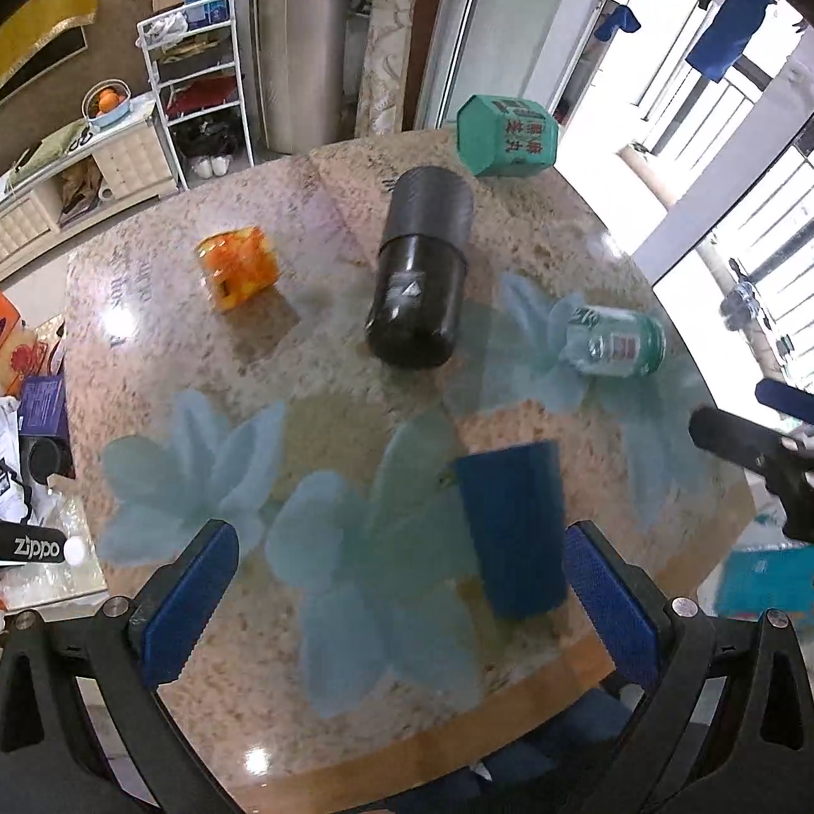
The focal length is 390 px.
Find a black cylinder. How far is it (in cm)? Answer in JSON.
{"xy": [421, 281], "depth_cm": 26.1}
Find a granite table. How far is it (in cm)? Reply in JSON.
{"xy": [313, 297], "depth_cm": 32.6}
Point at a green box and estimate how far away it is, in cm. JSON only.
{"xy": [506, 136], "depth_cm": 33.4}
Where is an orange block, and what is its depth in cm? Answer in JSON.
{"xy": [238, 265], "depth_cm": 26.5}
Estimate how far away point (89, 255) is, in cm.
31.2
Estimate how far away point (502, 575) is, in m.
0.239
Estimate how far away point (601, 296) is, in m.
0.376
